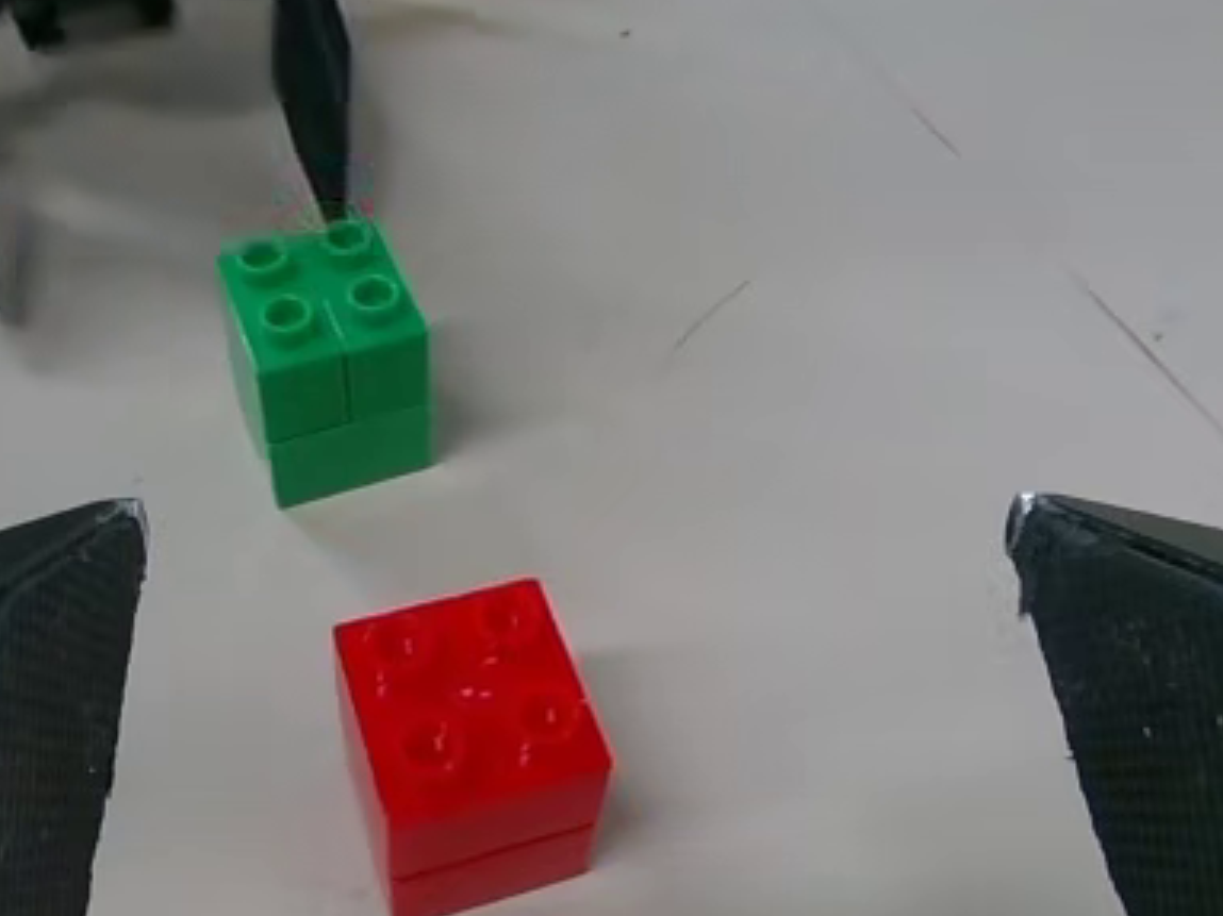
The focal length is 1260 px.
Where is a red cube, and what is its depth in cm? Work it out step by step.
Position in the image: (480, 758)
Edges: (436, 602), (516, 888)
Size in pixels = sqrt((516 - 436)**2 + (888 - 602)**2) = 297 px
Actual size ~ 4.2 cm
Depth = focal length * actual size / size in pixels = 1260 * 4.2 / 297 = 17.8 cm
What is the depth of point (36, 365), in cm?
25.2
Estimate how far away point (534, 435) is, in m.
0.244
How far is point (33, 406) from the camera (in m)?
0.245
